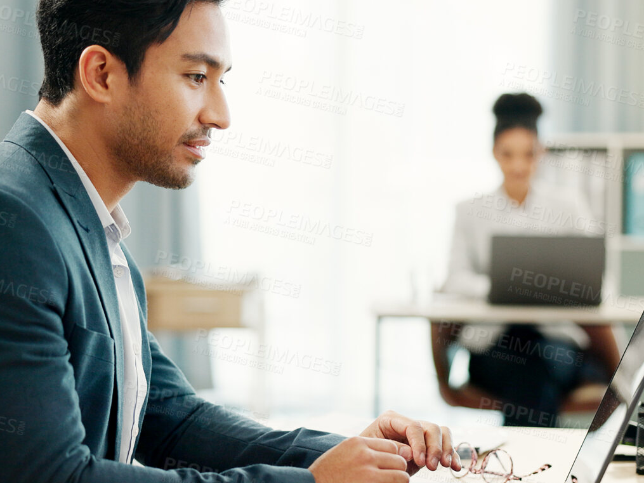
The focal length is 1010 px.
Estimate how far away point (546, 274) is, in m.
3.365
